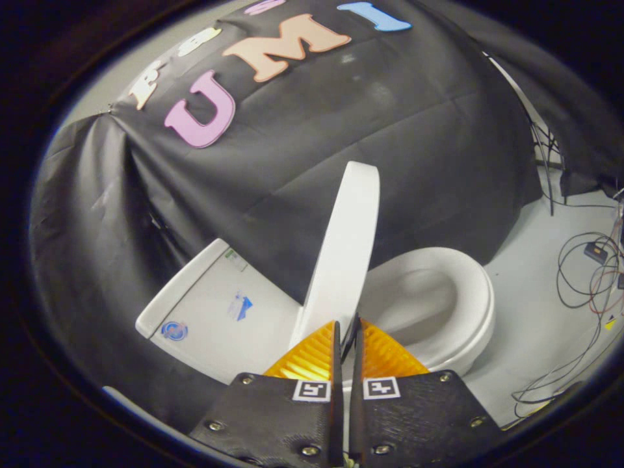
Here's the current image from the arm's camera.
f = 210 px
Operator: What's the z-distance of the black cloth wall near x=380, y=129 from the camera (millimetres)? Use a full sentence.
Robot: The black cloth wall near x=380, y=129 sits 534 millimetres from the camera.
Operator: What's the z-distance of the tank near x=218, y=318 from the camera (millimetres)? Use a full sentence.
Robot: The tank near x=218, y=318 sits 374 millimetres from the camera.
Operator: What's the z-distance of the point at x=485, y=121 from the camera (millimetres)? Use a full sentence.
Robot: The point at x=485, y=121 sits 413 millimetres from the camera.
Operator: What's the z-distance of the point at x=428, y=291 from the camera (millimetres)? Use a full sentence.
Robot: The point at x=428, y=291 sits 372 millimetres from the camera.
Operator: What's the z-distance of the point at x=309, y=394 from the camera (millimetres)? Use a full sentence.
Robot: The point at x=309, y=394 sits 59 millimetres from the camera.
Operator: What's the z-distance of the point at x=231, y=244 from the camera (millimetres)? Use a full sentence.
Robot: The point at x=231, y=244 sits 868 millimetres from the camera.
